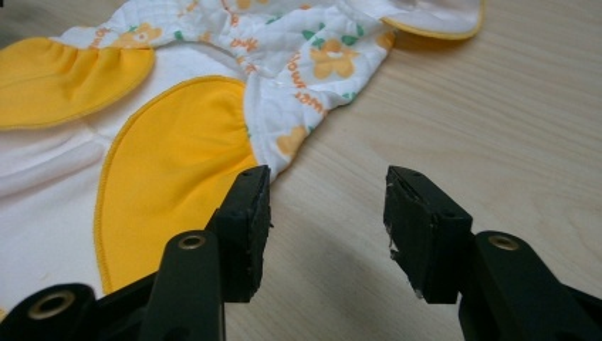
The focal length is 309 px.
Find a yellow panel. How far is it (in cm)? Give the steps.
Pixel: (171, 162)
Endpoints: (96, 256), (241, 83)
Size in pixels = √((241 - 96)² + (256 - 83)²) = 226 px
True size ≈ 11.1 cm
Distance from the camera = focal length · true size / size in pixels = 309 · 11.1 / 226 = 15.2 cm
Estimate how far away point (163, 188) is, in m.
0.144
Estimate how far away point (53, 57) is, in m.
0.196
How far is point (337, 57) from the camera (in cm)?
18.3
